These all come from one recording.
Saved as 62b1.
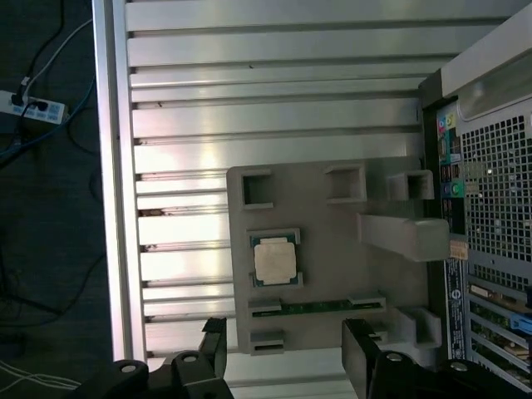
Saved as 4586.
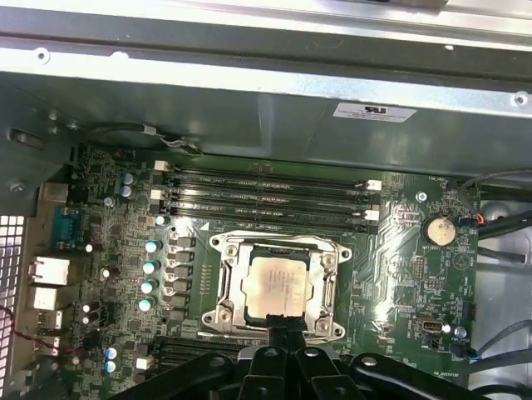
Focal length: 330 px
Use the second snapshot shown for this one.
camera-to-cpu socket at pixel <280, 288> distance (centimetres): 23
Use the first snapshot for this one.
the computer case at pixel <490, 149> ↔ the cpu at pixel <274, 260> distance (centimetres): 22
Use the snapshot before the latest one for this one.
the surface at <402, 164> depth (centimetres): 36
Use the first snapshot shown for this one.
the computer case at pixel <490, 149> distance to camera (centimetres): 28
